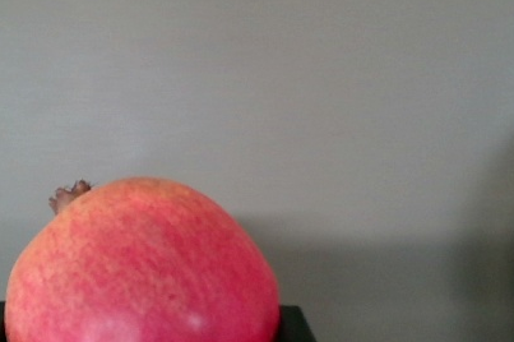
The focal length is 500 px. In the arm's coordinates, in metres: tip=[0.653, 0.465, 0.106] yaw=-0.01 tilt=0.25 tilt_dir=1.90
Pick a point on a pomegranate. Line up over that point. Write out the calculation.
Pomegranate: at (143, 312)
Going straight down, the gripper lands at: (151, 320)
Offset right in the picture ≈ 0.005 m
Offset up in the picture ≈ 0.013 m
Picture right, in the arm's axes = (cos(yaw), sin(yaw)) = (cos(-0.01), sin(-0.01)) = (1.000, -0.010)
Picture up, in the arm's axes = (-sin(yaw), cos(yaw)) = (0.010, 1.000)
Move = offset right × picture right + offset up × picture up = 0.005 × (1.000, -0.010) + 0.013 × (0.010, 1.000) = (0.005, 0.013) m
New position = tip + move = (0.653, 0.465) + (0.005, 0.013) = (0.658, 0.478) m
Length of the move = √(0.005² + 0.013²) = 0.014 m
Lined up already (within 0.02 m)? 0.014 < 0.02, so yes
